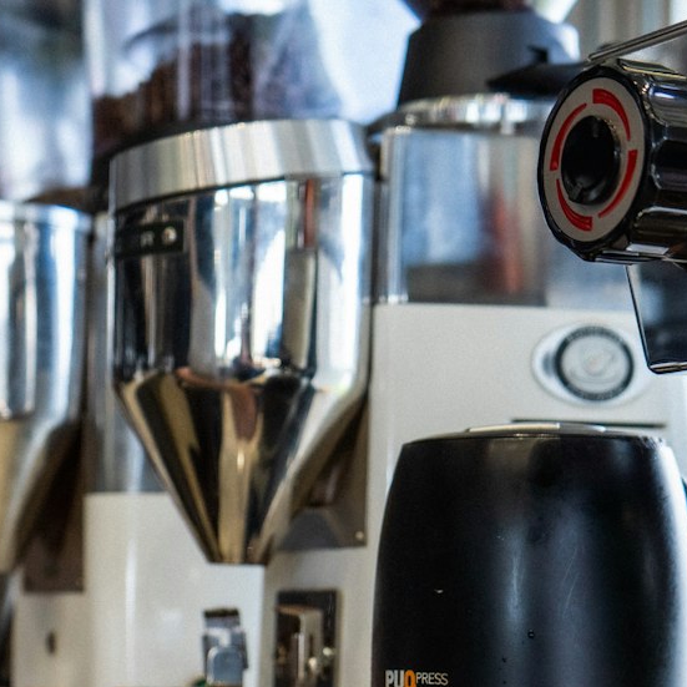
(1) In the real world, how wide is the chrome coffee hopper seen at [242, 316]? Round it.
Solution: 11 centimetres
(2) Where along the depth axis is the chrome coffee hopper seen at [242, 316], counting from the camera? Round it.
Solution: 116 centimetres
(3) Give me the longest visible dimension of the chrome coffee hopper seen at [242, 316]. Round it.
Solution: 20 centimetres
